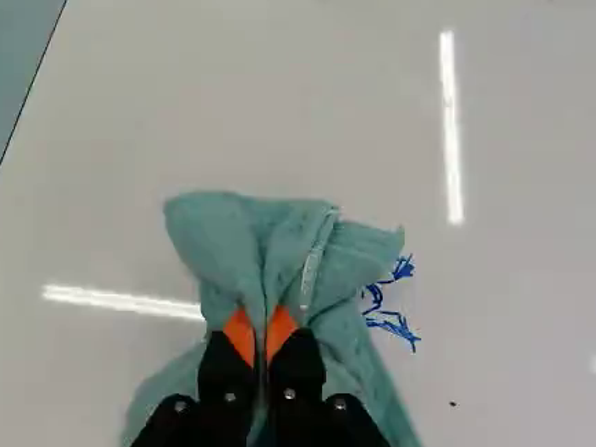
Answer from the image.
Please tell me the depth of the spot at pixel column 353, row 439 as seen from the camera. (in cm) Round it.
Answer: 10
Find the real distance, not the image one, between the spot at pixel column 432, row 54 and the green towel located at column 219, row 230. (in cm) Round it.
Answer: 28
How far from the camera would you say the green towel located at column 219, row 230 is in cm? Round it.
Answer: 20
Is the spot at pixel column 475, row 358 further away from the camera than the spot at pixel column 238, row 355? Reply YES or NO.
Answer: YES.
